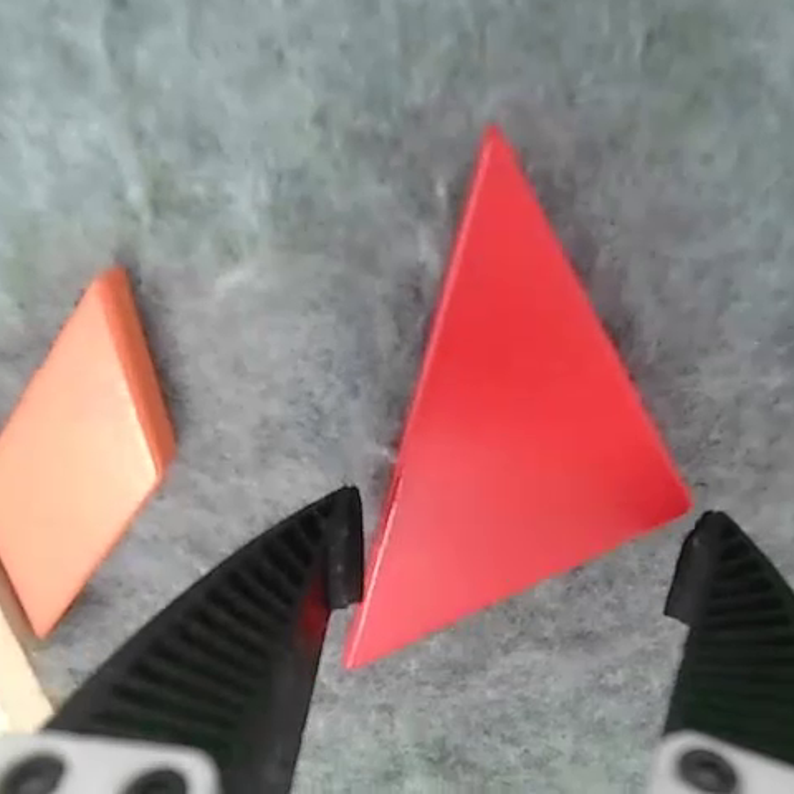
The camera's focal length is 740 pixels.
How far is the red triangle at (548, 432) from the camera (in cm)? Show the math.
True span ≈ 4.3 cm
Edges: (413, 395), (673, 466)
Span in the image = √((673 − 413)² + (466 − 395)²) = 270 px
Distance from the camera = focal length × true span / span in the image = 740 × 4.3 / 270 = 11.8 cm
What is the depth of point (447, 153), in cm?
11.0
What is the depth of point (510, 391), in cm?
11.5
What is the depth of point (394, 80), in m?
0.106
